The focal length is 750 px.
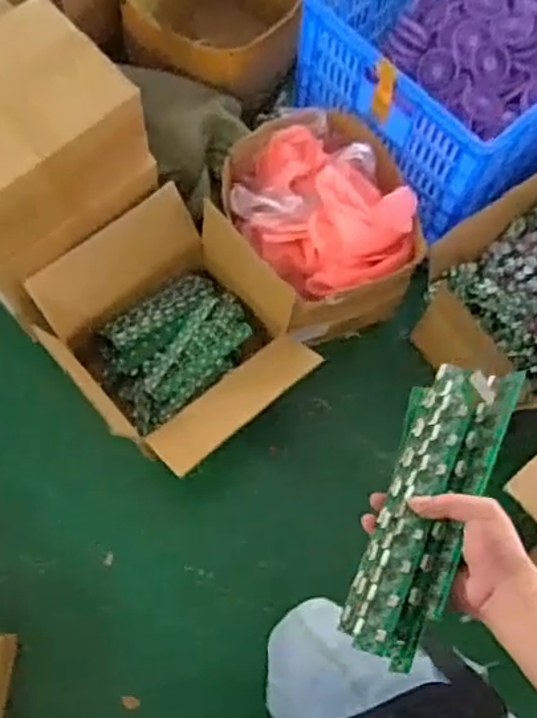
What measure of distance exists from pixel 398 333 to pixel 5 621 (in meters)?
0.96

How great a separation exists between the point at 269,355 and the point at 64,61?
56.7 centimetres

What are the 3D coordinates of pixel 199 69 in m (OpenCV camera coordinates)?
(-0.141, -0.552, 1.598)

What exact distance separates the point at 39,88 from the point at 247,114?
531 mm

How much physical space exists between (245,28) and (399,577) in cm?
152.7

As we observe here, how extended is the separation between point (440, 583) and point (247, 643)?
0.85 meters

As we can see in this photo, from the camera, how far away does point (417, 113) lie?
1.36 m

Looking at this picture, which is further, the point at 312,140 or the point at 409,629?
the point at 312,140

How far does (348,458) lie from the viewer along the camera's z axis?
1.52 metres

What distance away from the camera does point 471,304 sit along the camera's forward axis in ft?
4.42

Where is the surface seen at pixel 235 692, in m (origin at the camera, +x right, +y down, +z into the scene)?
(-0.061, 0.614, 1.286)

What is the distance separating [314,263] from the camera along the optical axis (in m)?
1.38

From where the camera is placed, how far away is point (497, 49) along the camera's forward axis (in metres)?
1.57

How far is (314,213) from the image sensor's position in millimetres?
1358

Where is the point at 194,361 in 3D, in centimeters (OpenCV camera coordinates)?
(-14.2, 1.5, 142.5)

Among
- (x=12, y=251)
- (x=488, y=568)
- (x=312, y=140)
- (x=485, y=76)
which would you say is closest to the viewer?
(x=488, y=568)

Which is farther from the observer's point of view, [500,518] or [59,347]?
[59,347]

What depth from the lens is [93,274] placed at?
1371 mm

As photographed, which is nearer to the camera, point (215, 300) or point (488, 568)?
point (488, 568)

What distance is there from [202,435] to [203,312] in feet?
0.91

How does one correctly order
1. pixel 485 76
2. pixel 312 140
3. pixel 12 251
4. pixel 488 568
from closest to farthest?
pixel 488 568, pixel 12 251, pixel 312 140, pixel 485 76

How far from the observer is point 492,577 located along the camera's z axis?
55.7 cm

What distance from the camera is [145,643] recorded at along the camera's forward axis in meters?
1.31
